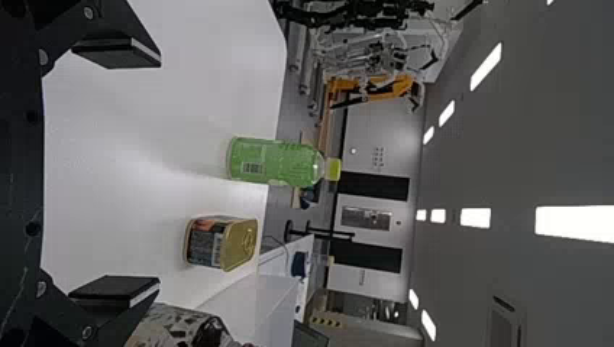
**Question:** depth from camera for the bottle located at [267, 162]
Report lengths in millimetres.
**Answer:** Around 408 mm.

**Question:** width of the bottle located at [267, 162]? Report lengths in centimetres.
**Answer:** 5.6 cm

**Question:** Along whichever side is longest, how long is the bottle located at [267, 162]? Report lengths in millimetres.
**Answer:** Roughly 152 mm at its longest.

